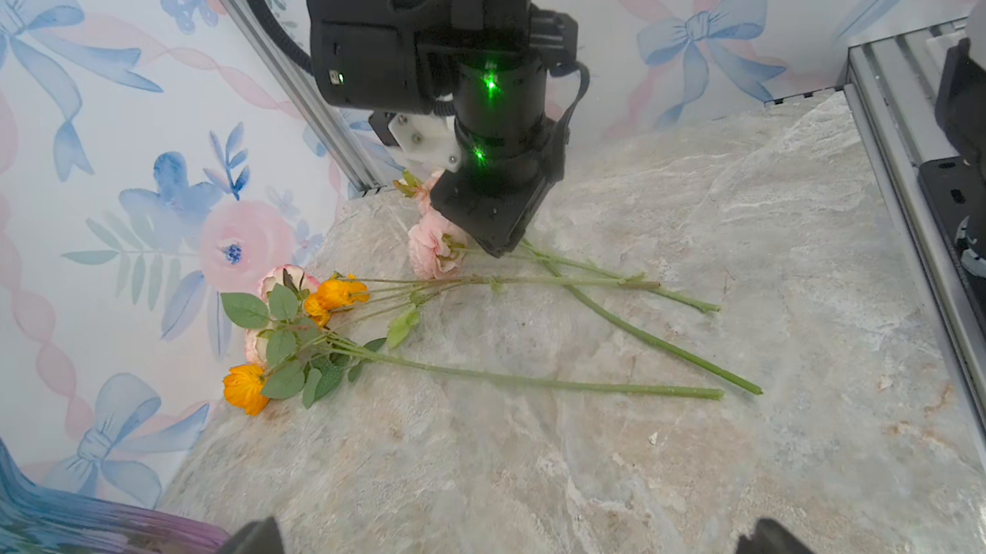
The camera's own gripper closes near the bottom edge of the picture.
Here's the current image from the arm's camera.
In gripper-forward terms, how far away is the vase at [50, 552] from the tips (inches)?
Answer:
5.7 inches
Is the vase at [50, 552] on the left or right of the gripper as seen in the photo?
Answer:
left
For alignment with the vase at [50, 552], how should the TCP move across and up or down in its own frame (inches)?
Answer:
11.7 inches left; 8.2 inches down
